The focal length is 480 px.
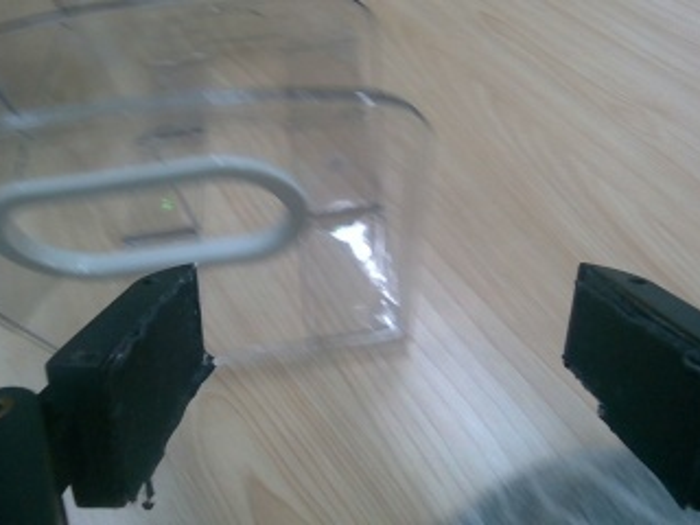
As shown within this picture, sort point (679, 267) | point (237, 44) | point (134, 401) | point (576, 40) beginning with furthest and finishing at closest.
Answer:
1. point (237, 44)
2. point (576, 40)
3. point (679, 267)
4. point (134, 401)

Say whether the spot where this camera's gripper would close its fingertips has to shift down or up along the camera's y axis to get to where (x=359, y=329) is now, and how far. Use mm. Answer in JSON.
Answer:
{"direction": "down", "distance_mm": 25}

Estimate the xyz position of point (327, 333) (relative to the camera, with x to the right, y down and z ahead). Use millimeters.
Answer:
(-11, 34, 226)

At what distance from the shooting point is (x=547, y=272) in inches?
9.28

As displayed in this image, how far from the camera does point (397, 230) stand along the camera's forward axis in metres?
0.254

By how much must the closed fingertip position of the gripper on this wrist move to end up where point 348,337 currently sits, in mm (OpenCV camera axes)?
(-8, 29, 112)

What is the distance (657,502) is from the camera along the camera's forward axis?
0.182 m

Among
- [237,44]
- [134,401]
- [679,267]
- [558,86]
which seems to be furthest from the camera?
[237,44]

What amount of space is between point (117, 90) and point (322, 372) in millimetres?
258

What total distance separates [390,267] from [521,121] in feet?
0.429

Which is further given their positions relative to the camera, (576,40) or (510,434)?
(576,40)

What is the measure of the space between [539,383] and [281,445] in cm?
11.4

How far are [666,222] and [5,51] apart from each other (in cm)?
47.5

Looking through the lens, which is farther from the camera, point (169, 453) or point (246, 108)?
point (246, 108)

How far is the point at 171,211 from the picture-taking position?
0.890 feet

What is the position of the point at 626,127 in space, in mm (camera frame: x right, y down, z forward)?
(163, -80, 282)

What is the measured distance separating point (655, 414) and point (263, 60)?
33.3 cm

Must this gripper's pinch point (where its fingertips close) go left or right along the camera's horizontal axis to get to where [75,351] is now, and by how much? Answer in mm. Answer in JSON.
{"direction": "left", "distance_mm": 45}

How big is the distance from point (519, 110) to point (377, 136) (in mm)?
90

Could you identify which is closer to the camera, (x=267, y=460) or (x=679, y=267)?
(x=267, y=460)

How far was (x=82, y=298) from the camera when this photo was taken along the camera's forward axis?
244mm

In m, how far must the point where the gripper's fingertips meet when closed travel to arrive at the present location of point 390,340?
0.115

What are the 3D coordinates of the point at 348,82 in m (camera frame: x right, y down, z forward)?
(-0.001, -0.122, 0.320)

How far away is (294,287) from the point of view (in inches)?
9.45

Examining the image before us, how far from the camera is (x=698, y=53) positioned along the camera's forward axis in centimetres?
31.1

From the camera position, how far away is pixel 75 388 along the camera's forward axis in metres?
0.062

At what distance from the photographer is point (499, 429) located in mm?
199
